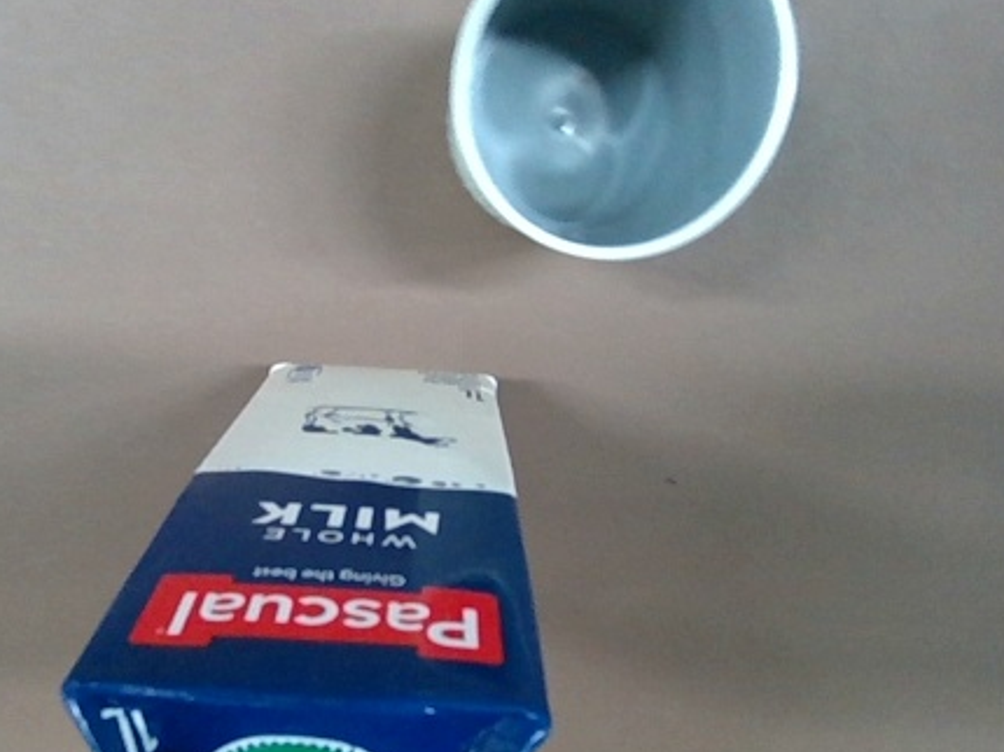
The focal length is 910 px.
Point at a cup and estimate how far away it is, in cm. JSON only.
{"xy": [624, 68], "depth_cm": 30.2}
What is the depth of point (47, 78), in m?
0.312
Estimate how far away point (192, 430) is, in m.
0.344
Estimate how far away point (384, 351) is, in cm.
33.3
